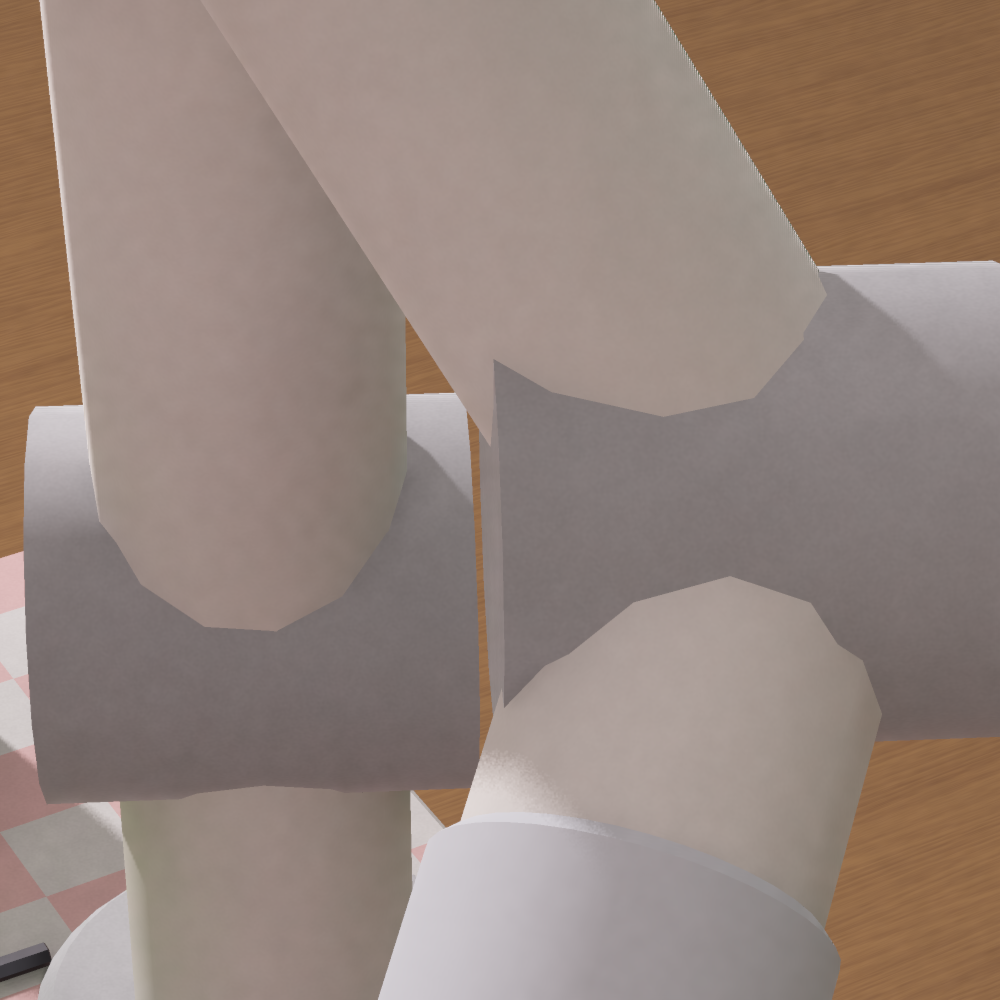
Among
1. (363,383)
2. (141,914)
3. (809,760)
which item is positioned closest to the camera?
(809,760)

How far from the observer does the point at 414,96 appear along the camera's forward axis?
57.0 cm

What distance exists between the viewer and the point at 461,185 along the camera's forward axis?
0.57 m

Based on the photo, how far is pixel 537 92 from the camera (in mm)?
570

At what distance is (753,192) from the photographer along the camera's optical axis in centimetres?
59.5

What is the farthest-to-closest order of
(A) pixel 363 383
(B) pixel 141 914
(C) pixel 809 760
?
(B) pixel 141 914 > (A) pixel 363 383 > (C) pixel 809 760

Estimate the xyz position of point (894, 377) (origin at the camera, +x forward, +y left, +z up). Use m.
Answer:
(0.590, -0.062, 0.019)

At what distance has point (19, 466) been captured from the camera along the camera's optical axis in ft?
8.52

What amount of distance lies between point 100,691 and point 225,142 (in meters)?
0.14

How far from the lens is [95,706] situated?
28.15 inches

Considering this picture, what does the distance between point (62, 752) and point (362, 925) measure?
0.277ft

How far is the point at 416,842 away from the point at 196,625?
0.21 m

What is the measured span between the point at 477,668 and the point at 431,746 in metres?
0.02

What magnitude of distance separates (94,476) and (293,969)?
0.408 feet

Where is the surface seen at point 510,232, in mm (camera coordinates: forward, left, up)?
(577, -2, 41)

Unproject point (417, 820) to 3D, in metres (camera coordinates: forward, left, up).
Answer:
(0.913, 0.020, -0.079)

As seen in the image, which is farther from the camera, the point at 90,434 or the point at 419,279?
the point at 90,434

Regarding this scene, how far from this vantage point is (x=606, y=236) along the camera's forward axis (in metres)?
0.58

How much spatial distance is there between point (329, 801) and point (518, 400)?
0.594 feet

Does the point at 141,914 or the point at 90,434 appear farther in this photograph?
the point at 141,914

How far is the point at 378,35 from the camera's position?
22.31 inches

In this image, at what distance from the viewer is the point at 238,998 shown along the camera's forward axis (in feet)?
2.53

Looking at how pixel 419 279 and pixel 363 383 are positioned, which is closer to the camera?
pixel 419 279
